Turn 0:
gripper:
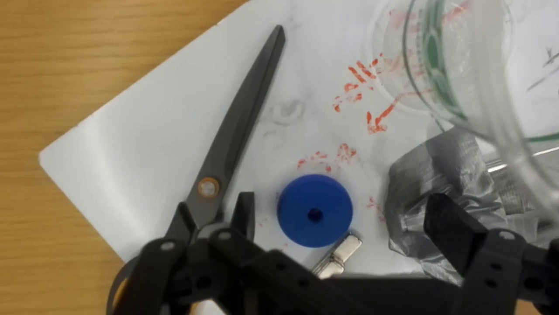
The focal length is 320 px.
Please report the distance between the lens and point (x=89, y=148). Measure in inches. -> 6.3
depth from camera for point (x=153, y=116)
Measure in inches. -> 6.1
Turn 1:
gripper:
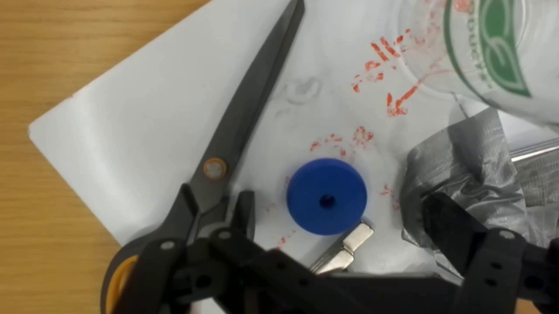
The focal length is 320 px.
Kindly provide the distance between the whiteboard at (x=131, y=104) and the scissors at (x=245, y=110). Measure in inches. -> 2.0
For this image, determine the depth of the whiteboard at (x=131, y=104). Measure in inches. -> 5.7
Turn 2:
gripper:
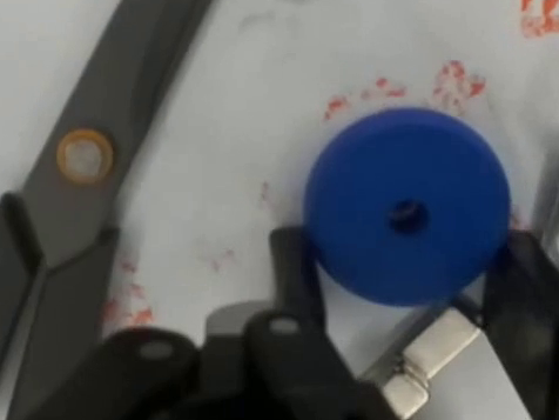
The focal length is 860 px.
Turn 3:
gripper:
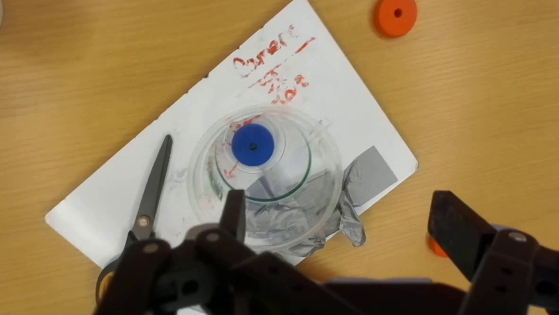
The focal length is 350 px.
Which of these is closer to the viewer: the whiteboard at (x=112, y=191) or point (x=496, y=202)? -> whiteboard at (x=112, y=191)
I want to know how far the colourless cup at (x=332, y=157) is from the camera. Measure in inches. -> 12.9
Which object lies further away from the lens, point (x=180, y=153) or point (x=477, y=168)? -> point (x=477, y=168)
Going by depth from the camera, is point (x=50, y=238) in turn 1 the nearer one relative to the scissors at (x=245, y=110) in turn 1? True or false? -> false
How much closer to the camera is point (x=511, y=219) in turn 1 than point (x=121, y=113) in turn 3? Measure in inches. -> 5.6
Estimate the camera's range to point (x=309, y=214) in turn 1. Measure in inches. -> 5.9
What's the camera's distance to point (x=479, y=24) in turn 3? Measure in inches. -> 12.6
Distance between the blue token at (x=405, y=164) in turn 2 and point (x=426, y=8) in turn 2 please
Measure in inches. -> 1.1
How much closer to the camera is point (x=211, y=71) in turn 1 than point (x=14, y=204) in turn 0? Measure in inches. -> 1.2
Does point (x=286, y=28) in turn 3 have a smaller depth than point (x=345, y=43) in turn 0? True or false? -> false
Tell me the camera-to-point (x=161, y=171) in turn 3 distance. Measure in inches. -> 12.0
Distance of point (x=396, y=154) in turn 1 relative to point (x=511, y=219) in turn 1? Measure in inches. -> 2.5
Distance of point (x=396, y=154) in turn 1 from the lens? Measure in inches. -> 6.0
